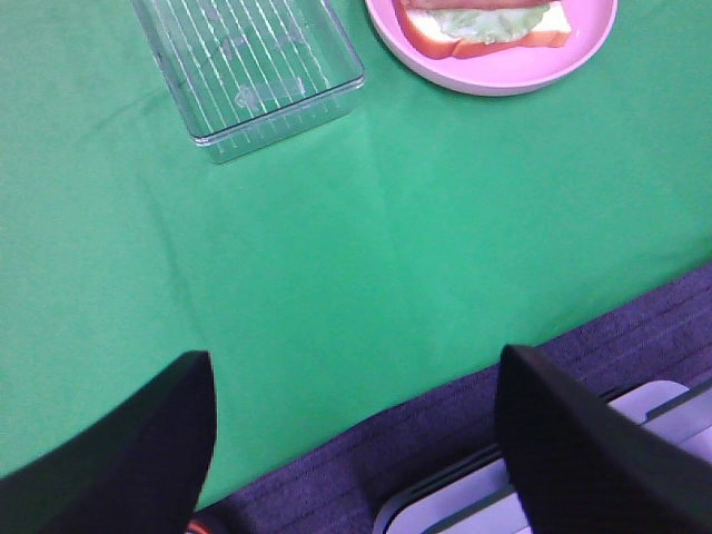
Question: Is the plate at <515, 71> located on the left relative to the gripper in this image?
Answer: no

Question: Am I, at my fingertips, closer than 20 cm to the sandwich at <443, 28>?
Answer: no

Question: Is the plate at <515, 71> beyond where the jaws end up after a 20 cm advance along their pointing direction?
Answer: yes

